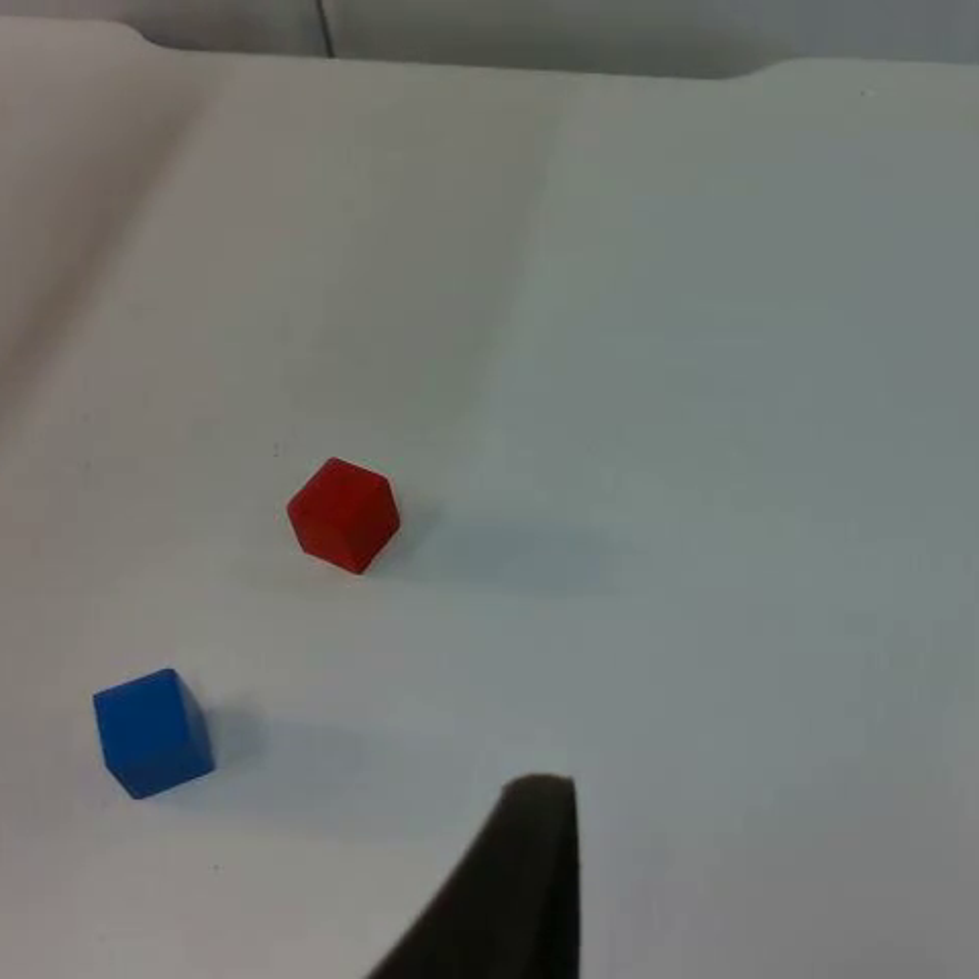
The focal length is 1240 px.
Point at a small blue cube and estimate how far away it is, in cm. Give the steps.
Position in the image: (153, 731)
Edges: (132, 679), (170, 787)
Size in the image = √((170 - 132)² + (787 - 679)²) = 114 px
Physical size ≈ 3.9 cm
Depth = focal length × physical size / size in the image = 1240 × 3.9 / 114 = 42.4 cm
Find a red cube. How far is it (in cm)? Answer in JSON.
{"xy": [343, 517], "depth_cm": 47.7}
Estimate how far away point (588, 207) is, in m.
0.646
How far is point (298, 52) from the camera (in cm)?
77.8
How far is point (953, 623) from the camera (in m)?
0.470
